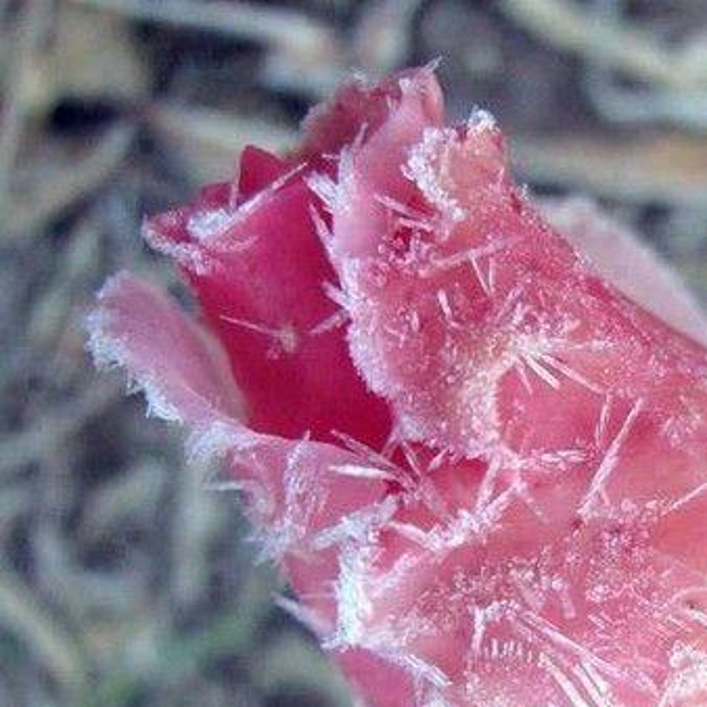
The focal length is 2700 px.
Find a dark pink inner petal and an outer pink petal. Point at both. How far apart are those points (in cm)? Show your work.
Dark pink inner petal: pixel (275, 302), depth ≈ 13.1 cm
Outer pink petal: pixel (308, 538), depth ≈ 13.3 cm
Difference across the image ≈ 1.2 cm
Depth difference = 13.3 − 13.1 = 0.2 cm
Distance = √(difference across the image² + depth difference²) = √(1.2² + 0.2²) = 1.2 cm
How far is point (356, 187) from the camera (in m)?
0.129
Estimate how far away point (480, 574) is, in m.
0.132
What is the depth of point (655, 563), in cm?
13.4
